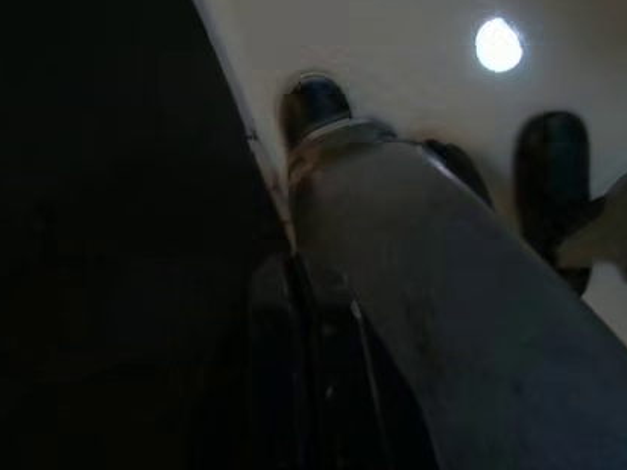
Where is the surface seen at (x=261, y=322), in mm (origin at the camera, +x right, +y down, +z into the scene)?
(-7, 11, 80)

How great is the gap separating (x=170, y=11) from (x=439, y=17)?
25.1 cm

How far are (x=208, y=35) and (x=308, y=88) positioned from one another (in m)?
0.107

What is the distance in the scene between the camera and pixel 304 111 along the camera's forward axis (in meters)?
0.574

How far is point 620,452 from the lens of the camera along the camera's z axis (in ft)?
0.329

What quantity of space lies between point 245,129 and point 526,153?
0.898ft

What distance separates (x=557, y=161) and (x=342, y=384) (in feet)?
1.939

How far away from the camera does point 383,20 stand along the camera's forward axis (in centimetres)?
58.4

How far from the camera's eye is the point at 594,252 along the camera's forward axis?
20.37 inches

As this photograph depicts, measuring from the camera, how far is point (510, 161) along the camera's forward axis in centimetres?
62.2

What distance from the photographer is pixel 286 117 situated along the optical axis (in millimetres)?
590

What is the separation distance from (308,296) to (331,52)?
0.530 metres

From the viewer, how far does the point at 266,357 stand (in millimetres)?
76

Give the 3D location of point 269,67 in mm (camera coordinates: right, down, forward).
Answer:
(-42, -159, 581)

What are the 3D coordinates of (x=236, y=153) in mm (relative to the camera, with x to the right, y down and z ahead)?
(-74, -78, 585)

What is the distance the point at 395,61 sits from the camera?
0.593 m

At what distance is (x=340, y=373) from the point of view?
77 mm
